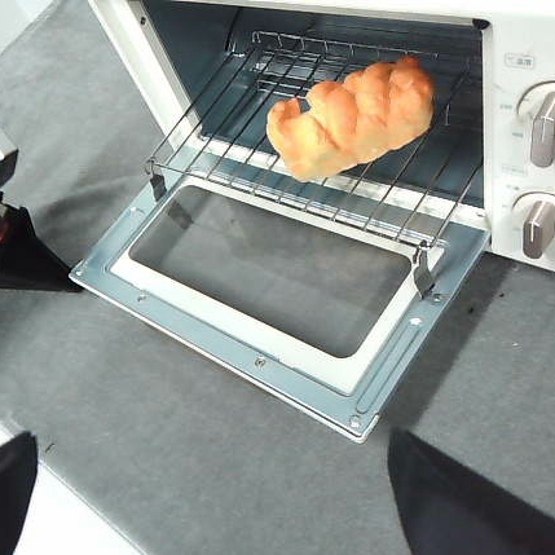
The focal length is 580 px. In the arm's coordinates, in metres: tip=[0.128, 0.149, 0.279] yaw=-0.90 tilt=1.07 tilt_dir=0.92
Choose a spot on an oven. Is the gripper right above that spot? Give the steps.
Oven: at (551, 53)
Going straight down, the gripper lands: below the image
Gap right in the image ≈ 0.125 m
Gap up in the image ≈ 0.189 m
Image right, in the arm's axes = (cos(yaw), sin(yaw)) = (cos(-0.90), sin(-0.90)) = (0.622, -0.783)
Image up, in the arm's axes = (-sin(yaw), cos(yaw)) = (0.783, 0.622)
Move = gap right * image right + gap up * image up = 0.125 * (0.622, -0.783) + 0.189 * (0.783, 0.622) = (0.226, 0.020) m
Target = tip + move = (0.128, 0.149) + (0.226, 0.020) = (0.354, 0.169) m
Length of the move = sqrt(0.226^2 + 0.020^2) = 0.227 m
Lined up (within 0.02 m)? 0.227 >= 0.02, so no
